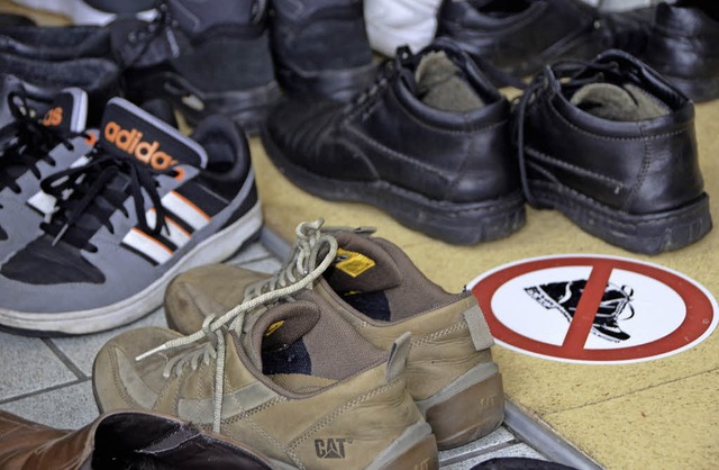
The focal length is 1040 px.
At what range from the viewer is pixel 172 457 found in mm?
1427

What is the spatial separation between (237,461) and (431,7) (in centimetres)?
214

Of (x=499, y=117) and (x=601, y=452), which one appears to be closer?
(x=601, y=452)

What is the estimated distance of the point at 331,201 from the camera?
257cm

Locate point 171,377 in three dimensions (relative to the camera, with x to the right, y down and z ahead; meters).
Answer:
(-0.28, 0.21, 1.58)

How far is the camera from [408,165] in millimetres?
2301

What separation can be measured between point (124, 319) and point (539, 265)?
0.86 meters

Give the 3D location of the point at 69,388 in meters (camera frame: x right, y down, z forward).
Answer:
(-0.52, 0.27, 1.86)

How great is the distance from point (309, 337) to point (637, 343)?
0.70m

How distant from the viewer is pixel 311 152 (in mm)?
2561

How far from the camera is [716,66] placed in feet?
9.86

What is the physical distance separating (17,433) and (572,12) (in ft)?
7.54

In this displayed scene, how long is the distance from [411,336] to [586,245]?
0.87 meters

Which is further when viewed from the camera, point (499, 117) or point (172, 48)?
point (172, 48)

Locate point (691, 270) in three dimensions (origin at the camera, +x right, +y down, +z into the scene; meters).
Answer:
(0.68, 0.07, 2.15)

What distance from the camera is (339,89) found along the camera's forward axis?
3010mm

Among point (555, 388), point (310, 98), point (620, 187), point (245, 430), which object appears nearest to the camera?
point (245, 430)

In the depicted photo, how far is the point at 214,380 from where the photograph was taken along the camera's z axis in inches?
57.4

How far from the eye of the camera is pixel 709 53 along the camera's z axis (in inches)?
117

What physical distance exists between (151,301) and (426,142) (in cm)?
67

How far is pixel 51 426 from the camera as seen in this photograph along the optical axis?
169 cm

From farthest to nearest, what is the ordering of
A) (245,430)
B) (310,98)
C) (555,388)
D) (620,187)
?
(310,98) → (620,187) → (555,388) → (245,430)

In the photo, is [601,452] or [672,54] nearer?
[601,452]
